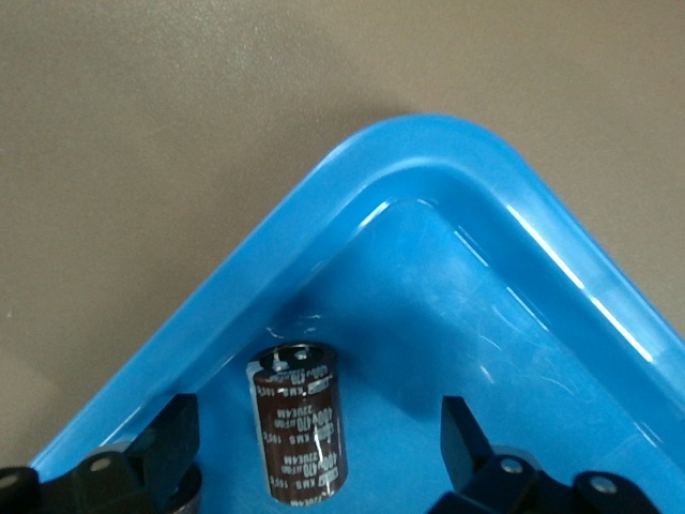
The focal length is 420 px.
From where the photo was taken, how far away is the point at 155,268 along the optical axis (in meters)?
0.152

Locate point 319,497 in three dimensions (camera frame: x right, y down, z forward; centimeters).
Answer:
(-0.9, 7.7, 13.4)

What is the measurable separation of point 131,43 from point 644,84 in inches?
6.63

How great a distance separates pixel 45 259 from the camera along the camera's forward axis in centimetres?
15.2

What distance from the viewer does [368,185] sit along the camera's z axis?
0.112 m

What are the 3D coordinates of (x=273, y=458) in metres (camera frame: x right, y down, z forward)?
(-0.023, 0.063, 0.132)

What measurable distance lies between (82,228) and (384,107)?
4.56 inches

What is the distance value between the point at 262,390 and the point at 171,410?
1.33 inches

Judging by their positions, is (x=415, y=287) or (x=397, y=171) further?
(x=415, y=287)

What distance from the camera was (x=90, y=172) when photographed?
14.5 centimetres

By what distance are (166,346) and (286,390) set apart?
0.125ft

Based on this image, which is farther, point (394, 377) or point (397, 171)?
point (394, 377)

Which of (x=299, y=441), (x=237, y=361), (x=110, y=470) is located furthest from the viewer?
(x=237, y=361)

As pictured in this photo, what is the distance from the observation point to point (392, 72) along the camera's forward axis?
135 mm

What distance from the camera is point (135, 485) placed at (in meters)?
0.093

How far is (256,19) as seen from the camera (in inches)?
5.25

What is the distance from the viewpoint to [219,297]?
119mm
